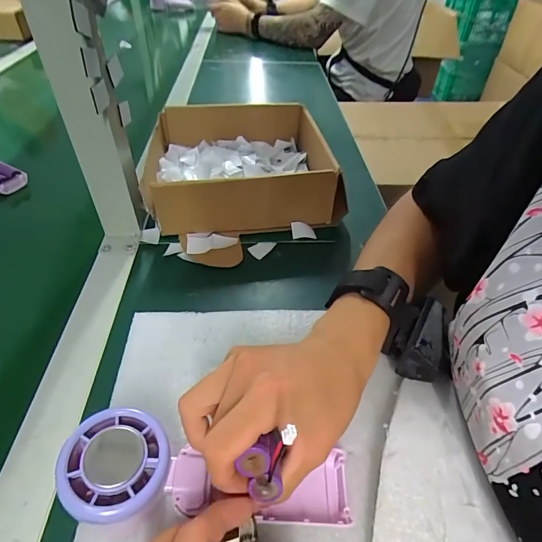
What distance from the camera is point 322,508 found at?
0.754 ft

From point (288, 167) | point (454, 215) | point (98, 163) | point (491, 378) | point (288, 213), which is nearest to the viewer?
point (491, 378)

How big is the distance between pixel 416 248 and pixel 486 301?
0.13 meters

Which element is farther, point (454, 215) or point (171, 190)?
point (171, 190)

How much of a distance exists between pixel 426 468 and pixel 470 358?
0.07m

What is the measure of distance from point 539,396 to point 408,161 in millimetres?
772

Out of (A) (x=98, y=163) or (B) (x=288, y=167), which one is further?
(B) (x=288, y=167)

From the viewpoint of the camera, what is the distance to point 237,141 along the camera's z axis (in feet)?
1.76

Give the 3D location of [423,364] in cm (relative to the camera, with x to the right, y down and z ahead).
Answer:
(11.2, 6.9, 27.5)

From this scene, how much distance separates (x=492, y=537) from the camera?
0.21m

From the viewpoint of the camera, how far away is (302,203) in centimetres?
42.1

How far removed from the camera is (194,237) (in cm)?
41.6

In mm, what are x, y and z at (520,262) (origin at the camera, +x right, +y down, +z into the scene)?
(133, -4, 199)

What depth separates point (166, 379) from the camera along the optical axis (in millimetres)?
295

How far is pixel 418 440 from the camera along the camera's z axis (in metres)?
0.25

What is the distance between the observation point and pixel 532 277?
0.641ft

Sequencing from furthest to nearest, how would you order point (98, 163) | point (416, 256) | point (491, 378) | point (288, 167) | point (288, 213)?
point (288, 167) > point (288, 213) > point (98, 163) > point (416, 256) > point (491, 378)

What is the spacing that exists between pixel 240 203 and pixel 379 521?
0.30m

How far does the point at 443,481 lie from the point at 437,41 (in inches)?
61.98

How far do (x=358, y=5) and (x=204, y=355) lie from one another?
1103mm

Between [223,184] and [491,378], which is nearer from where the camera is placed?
[491,378]

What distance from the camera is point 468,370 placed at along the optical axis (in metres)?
0.23

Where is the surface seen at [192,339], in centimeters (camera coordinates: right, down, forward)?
(-6.7, 5.8, 31.9)
